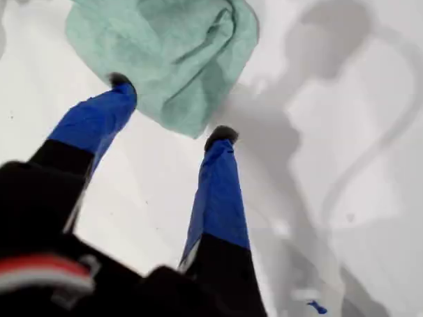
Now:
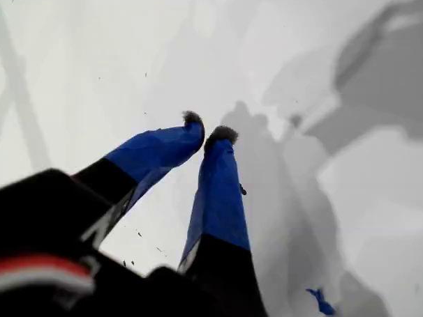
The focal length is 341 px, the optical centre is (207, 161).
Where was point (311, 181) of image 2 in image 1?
[276, 213]
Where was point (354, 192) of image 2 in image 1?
[301, 210]
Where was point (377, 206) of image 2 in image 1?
[316, 212]
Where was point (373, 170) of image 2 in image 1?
[304, 194]
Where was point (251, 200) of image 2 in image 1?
hidden
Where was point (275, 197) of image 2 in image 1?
[261, 230]
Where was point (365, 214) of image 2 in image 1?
[312, 219]
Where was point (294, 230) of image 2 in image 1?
[280, 245]
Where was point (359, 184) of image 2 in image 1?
[301, 204]
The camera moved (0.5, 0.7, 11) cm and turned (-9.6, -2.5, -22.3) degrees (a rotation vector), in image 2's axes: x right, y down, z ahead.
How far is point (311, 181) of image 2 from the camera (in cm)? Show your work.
In image 1: (276, 213)
Lens distortion: small
Corrected for the turn = (276, 213) rotated by (9.6, 2.5, 22.3) degrees = (276, 182)
Shift in x = 276 - 311 = -35 px
Pixels from centre = 276 - 207 = 69 px
Depth = (focal length * move right - pixels from centre * move ahead) / shift = (341 * 0.5 - 69 * 11) / (-35) = (170.5 - 759) / (-35) = -588.5 / (-35) = 16.8 cm
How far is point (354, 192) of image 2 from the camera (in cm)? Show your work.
In image 1: (301, 210)
Lens distortion: small
Corrected for the turn = (301, 210) rotated by (9.6, 2.5, 22.3) degrees = (300, 189)
Shift in x = 300 - 354 = -54 px
Pixels from centre = 300 - 207 = 93 px
Depth = (focal length * move right - pixels from centre * move ahead) / shift = (341 * 0.5 - 93 * 11) / (-54) = (170.5 - 1023) / (-54) = -852.5 / (-54) = 15.8 cm
